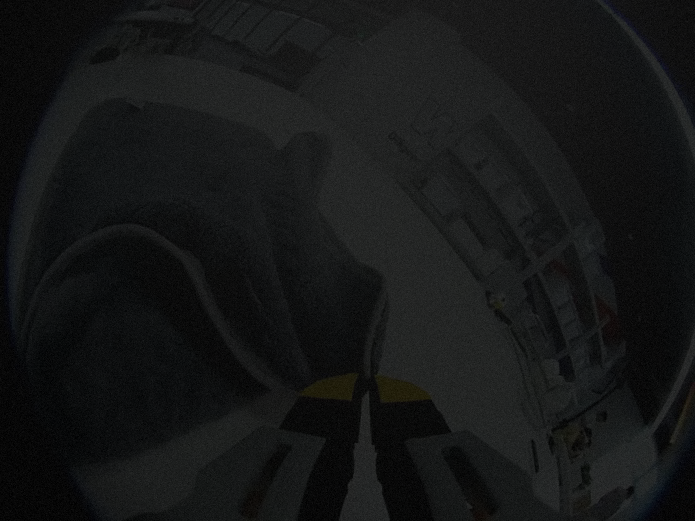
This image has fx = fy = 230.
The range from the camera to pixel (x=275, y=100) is two feet.
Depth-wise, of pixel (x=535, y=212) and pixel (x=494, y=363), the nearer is pixel (x=494, y=363).
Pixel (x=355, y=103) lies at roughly seven feet from the camera.
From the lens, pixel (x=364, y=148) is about eight feet away.
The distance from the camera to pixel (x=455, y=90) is six feet.
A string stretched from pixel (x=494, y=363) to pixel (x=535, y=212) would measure nine feet.
